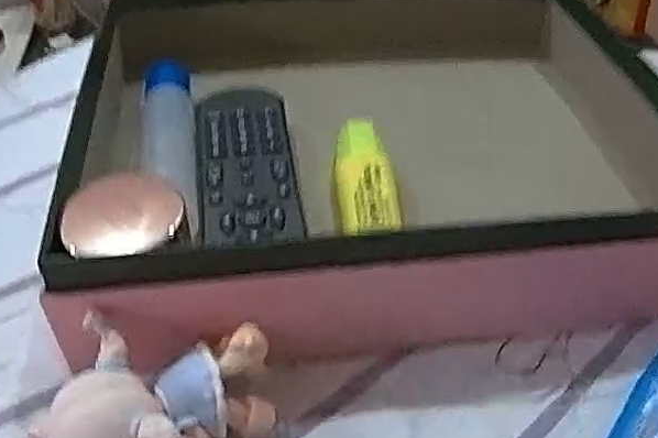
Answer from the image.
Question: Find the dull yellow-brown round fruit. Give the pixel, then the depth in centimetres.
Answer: The camera can't see the dull yellow-brown round fruit from here.

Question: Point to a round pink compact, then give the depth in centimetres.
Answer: (123,214), 23 cm

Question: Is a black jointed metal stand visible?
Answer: no

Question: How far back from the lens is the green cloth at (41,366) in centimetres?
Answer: I can't see the green cloth here.

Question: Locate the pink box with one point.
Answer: (394,289)

